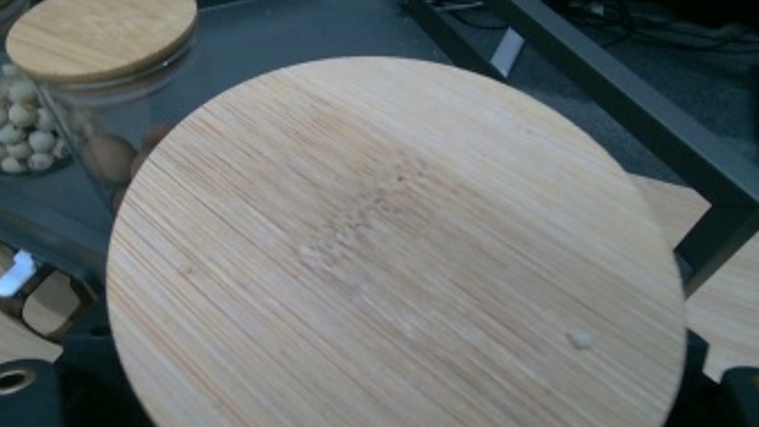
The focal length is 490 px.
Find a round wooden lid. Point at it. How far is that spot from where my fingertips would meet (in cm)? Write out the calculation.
Where the fingertips would meet: pixel (352, 270), depth ≈ 11.2 cm
Round wooden lid: pixel (396, 294), depth ≈ 6.7 cm
Forward = object depth - fingertip depth = 6.7 - 11.2 = -4.5 cm
Right of the fingertips ≈ 0.3 cm
Down from the fingertips ≈ 0.1 cm
Distance = √(forward² + right² + down²) = √((-4.5)² + 0.3² + 0.1²) = 4.5 cm
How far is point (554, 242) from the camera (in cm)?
7.1
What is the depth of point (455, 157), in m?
0.08
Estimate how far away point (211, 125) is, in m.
0.08
